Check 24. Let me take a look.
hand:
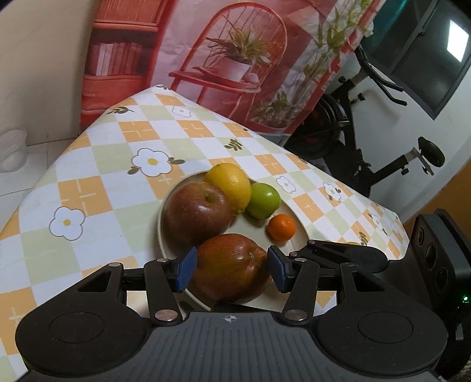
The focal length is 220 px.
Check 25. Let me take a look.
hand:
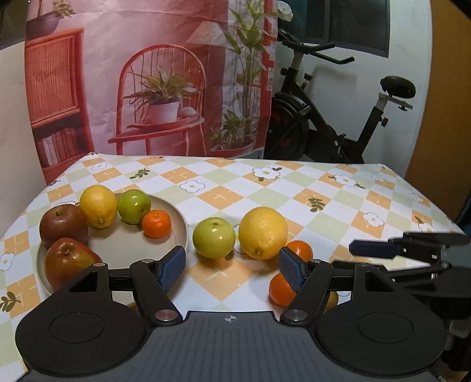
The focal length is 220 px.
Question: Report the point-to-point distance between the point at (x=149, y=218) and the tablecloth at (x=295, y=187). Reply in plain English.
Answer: Just about 26.4 centimeters.

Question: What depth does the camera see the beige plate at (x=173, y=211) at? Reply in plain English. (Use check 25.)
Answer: About 27.6 centimeters.

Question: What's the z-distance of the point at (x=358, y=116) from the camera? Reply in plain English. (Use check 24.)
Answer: About 134.6 centimeters from the camera.

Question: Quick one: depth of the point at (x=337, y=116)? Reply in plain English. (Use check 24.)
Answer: I'd say 121.2 centimeters.

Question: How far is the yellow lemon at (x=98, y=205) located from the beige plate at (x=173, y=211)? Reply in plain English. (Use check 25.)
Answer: Looks like 9.9 centimeters.

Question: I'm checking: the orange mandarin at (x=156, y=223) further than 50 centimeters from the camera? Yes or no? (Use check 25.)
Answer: no

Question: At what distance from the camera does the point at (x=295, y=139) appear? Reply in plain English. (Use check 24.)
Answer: 147.5 centimeters from the camera.

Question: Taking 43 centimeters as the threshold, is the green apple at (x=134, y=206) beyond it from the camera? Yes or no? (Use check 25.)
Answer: no

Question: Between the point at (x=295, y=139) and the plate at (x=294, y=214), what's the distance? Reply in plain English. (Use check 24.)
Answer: About 130.5 centimeters, straight-line.

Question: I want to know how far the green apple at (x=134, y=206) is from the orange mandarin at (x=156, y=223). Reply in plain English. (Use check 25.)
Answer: Roughly 4.0 centimeters in a straight line.

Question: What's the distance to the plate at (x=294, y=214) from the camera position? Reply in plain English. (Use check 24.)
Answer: Its depth is about 30.2 centimeters.

